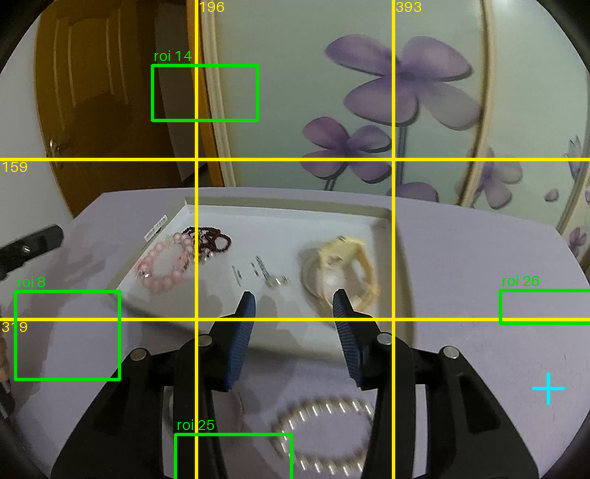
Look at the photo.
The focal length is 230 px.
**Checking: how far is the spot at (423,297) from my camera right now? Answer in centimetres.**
19.3 cm

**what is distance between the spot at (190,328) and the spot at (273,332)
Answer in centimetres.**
6.8 cm

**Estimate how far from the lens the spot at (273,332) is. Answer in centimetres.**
17.8 cm

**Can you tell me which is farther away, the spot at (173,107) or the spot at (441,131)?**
the spot at (173,107)

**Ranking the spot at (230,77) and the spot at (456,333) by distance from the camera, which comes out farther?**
the spot at (230,77)

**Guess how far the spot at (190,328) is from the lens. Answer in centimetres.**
15.9 cm

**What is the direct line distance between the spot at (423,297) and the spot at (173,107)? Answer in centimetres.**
216.1 cm

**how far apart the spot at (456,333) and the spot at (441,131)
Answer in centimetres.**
59.5 cm

